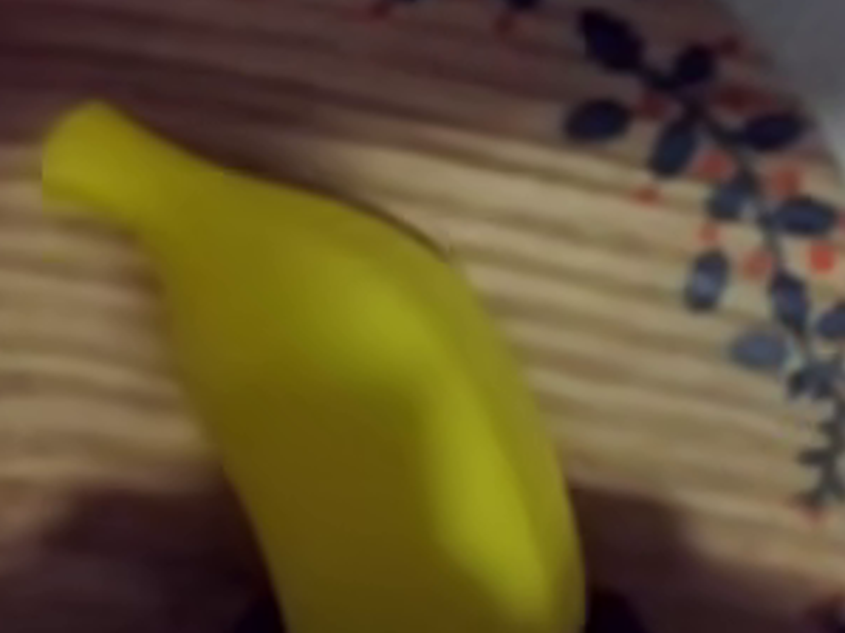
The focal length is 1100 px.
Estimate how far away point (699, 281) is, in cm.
12.5
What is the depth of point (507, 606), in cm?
10.7
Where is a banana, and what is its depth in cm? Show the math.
Pixel: (346, 368)
Opposite edges: (256, 525), (538, 417)
Span in pixels = √((538 − 256)² + (525 − 417)²) = 302 px
Real span ≈ 3.1 cm
Distance = focal length × real span ÷ span in pixels = 1100 × 3.1 ÷ 302 = 11.3 cm
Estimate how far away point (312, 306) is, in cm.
10.3
